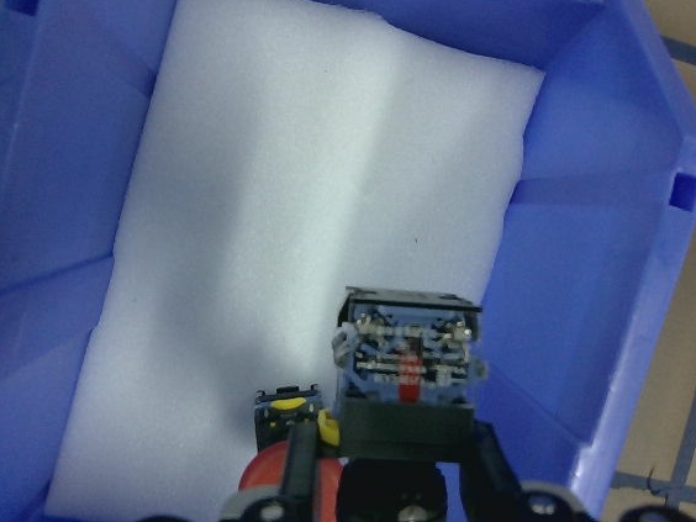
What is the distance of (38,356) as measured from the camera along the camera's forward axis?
0.663 feet

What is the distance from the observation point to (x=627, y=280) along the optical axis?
7.08 inches

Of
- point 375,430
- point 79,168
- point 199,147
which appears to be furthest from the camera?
point 199,147

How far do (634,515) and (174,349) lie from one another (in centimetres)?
20.6

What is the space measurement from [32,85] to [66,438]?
0.580 ft

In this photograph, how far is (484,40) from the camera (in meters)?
0.263

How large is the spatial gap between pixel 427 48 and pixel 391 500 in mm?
199

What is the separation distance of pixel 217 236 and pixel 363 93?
0.307 ft

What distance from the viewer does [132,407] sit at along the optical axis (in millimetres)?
265

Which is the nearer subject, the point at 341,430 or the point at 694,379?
the point at 341,430

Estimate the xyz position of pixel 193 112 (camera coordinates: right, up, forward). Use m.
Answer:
(-0.069, 0.066, 0.255)

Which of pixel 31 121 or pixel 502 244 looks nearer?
pixel 31 121

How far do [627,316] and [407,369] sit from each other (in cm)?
7.6

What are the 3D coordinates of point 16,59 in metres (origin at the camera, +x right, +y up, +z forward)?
(-0.084, 0.051, 0.144)

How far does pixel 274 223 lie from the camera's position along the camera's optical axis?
264 millimetres

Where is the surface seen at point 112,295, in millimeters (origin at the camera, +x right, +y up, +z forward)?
(-106, -16, 259)

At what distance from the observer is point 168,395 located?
0.266 meters

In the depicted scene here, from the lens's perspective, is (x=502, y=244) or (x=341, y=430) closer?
(x=341, y=430)

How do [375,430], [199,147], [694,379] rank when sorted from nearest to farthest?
[375,430] → [199,147] → [694,379]

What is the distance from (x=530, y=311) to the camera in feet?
0.769

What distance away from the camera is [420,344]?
151mm

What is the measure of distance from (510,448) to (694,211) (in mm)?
108

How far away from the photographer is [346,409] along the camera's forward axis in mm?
146
